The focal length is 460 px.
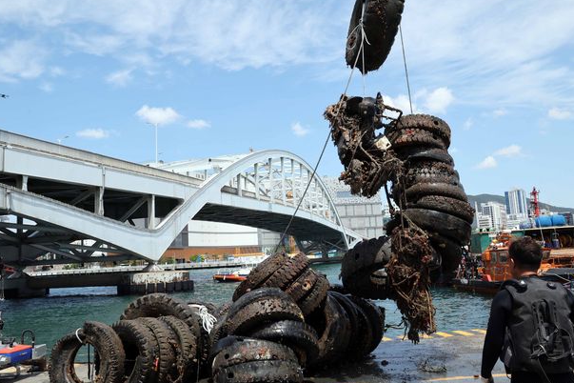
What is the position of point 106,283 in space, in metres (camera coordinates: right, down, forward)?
(-19.86, 10.09, 50.77)

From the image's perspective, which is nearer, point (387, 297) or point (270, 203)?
point (387, 297)

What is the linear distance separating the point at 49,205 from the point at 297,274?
33.3m

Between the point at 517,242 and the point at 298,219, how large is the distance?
248 feet

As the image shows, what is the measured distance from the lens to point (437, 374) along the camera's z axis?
7.90 metres

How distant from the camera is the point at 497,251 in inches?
1313

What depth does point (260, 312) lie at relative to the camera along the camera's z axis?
6610 millimetres

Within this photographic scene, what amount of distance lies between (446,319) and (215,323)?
1783 centimetres

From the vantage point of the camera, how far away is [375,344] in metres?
9.26

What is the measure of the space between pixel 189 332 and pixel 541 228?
1308 inches

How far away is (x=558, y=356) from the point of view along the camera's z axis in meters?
3.31

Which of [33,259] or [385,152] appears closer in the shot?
[385,152]

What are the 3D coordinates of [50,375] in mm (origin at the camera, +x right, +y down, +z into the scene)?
(-3716, 2900, 7281)

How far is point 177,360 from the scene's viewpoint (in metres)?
7.11

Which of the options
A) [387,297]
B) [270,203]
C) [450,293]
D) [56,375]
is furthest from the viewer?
[270,203]

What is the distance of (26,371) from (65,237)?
37694 mm

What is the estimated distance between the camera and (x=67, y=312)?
32.4 metres

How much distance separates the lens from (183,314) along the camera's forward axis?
7.90m

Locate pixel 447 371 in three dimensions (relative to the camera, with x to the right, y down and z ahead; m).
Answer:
(2.83, 3.15, 8.12)

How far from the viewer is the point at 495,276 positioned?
33.0 metres

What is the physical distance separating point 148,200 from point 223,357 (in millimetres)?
44220

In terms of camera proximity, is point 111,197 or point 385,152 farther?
point 111,197

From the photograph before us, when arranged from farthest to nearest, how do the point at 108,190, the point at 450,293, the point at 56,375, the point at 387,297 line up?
the point at 108,190 → the point at 450,293 → the point at 387,297 → the point at 56,375
